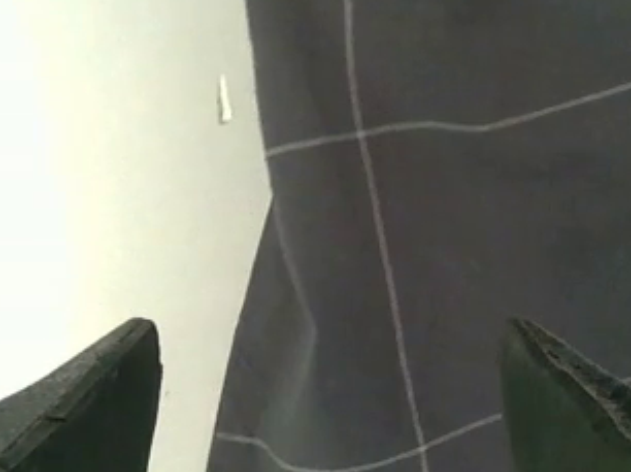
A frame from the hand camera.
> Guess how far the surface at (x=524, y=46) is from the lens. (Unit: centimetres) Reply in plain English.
The camera is separated from the surface at (x=524, y=46) by 22.7 centimetres.
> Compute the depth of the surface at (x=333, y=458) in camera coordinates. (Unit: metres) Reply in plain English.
Looking through the camera, the surface at (x=333, y=458) is about 0.237 metres away.
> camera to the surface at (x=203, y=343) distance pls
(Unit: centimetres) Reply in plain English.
From the viewpoint of this photo, the surface at (x=203, y=343) is 23.4 centimetres away.
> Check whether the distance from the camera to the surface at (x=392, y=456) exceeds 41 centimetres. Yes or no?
no
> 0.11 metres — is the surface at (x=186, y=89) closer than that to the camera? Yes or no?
no
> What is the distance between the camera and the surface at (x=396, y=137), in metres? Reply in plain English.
Along the camera's viewing axis, the surface at (x=396, y=137) is 0.229 metres out.
